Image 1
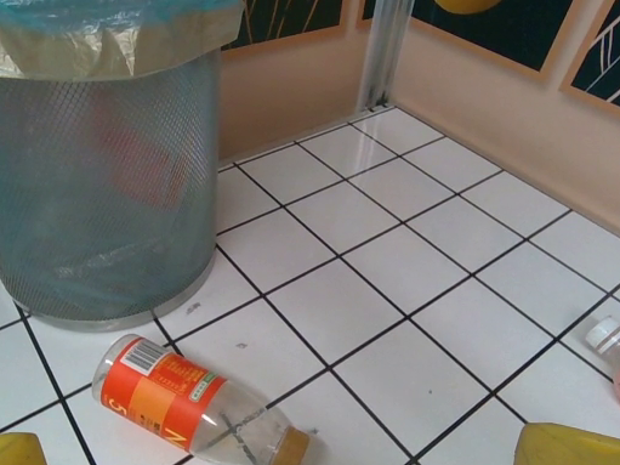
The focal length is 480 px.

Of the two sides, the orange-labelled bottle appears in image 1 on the left.
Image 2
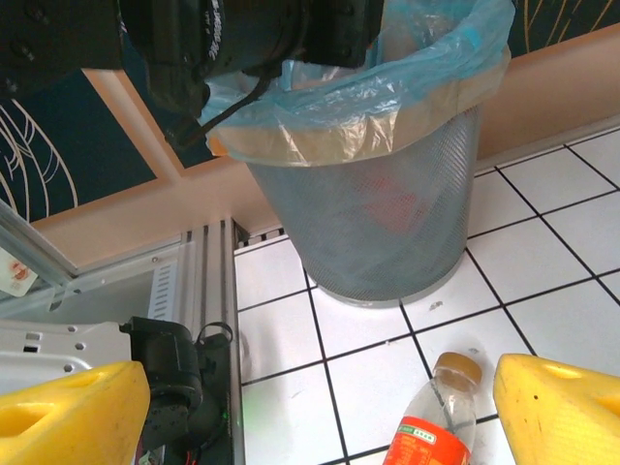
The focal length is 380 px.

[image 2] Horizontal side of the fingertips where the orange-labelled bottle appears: right
